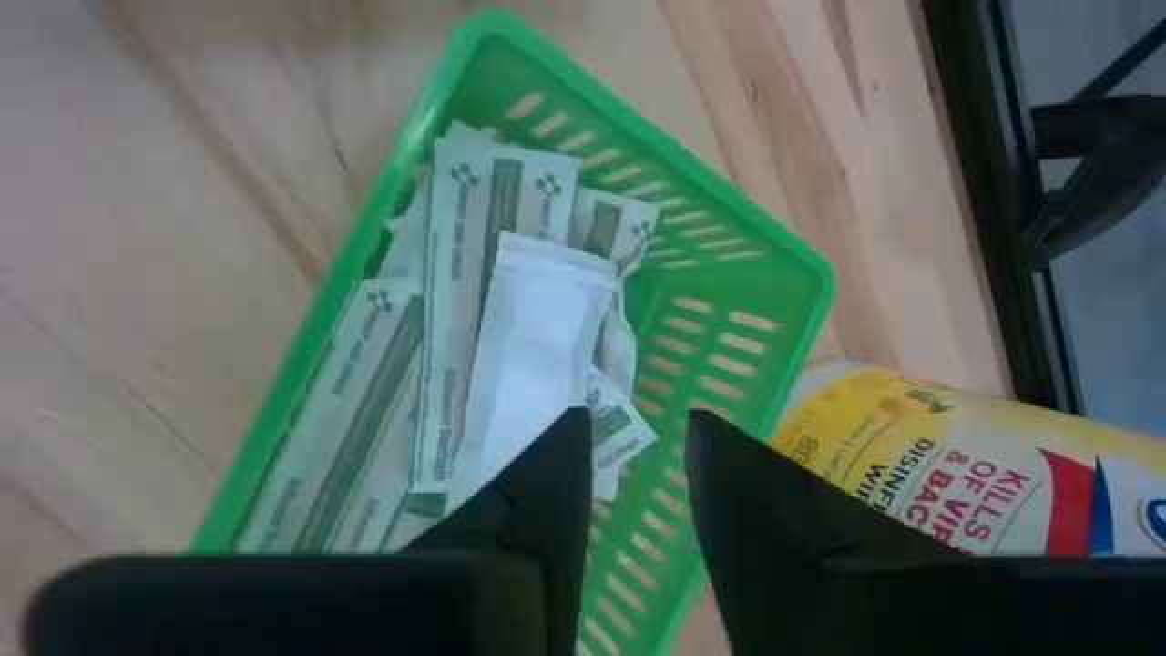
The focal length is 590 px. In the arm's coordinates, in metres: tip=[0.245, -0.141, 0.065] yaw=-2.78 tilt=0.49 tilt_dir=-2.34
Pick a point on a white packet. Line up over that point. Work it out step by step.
White packet: at (540, 345)
Where the gripper would land: (551, 379)
Gap right in the image ≈ -0.003 m
Gap up in the image ≈ 0.009 m
Image right, in the arm's axes = (cos(yaw), sin(yaw)) = (cos(-2.78), sin(-2.78)) = (-0.935, -0.354)
Image up, in the arm's axes = (-sin(yaw), cos(yaw)) = (0.354, -0.935)
Move = gap right × image right + gap up × image up = -0.003 × (-0.935, -0.354) + 0.009 × (0.354, -0.935) = (0.006, -0.007) m
Goal = tip + move = (0.245, -0.141) + (0.006, -0.007) = (0.251, -0.148) m
Length of the move = √(0.006² + (-0.007)²) = 0.009 m
Already lined up (within 0.02 m)? 0.009 < 0.02, so yes
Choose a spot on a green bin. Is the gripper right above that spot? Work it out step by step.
Green bin: at (802, 274)
Where the gripper would land: (551, 379)
Gap right in the image ≈ 0.061 m
Gap up in the image ≈ 0.026 m
Image right, in the arm's axes = (cos(yaw), sin(yaw)) = (cos(-2.78), sin(-2.78)) = (-0.935, -0.354)
Image up, in the arm's axes = (-sin(yaw), cos(yaw)) = (0.354, -0.935)
Move = gap right × image right + gap up × image up = 0.061 × (-0.935, -0.354) + 0.026 × (0.354, -0.935) = (-0.048, -0.046) m
Goal = tip + move = (0.245, -0.141) + (-0.048, -0.046) = (0.197, -0.187) m
Length of the move = √((-0.048)² + (-0.046)²) = 0.066 m
Lined up (within 0.02 m)? 0.066 ≥ 0.02, so no
